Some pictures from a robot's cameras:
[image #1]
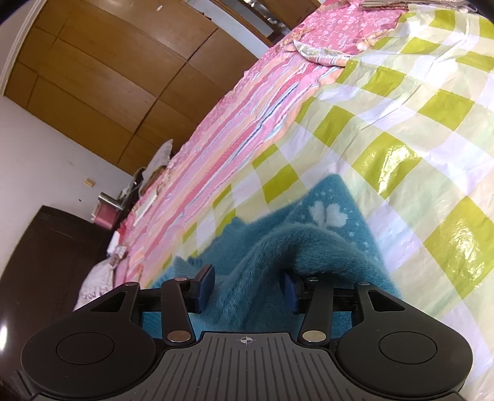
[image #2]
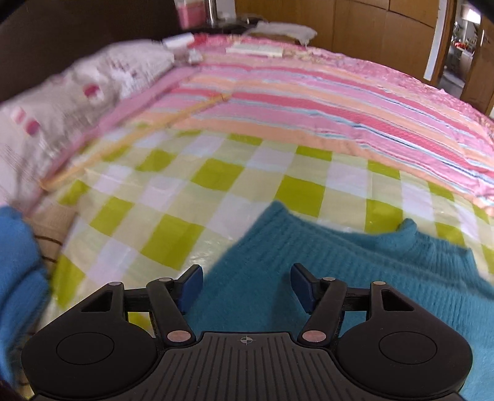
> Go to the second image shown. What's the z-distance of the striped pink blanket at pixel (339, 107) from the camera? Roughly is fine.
~42 cm.
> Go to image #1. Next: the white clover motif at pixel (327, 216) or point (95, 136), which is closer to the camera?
The white clover motif at pixel (327, 216).
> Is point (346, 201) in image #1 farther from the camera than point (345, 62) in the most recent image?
No.
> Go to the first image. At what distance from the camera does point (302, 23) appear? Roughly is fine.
~69 cm.
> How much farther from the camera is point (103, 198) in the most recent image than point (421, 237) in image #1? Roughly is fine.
15 cm.
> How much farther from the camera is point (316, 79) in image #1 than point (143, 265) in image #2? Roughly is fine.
17 cm.
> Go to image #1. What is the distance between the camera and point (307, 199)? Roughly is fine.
~21 cm.
